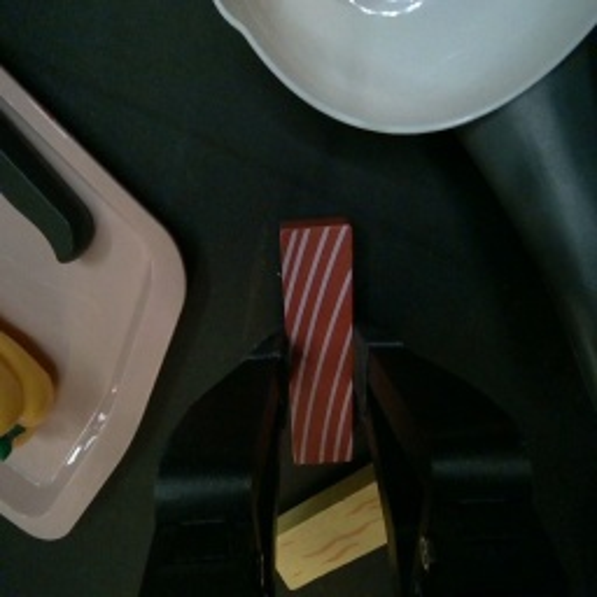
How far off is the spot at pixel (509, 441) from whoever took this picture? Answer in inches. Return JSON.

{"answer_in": 2.9}

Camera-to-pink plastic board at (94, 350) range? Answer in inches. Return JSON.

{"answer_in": 6.8}

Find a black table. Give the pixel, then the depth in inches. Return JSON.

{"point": [187, 141], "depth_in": 5.7}

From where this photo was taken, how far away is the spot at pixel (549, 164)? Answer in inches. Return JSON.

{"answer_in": 3.9}

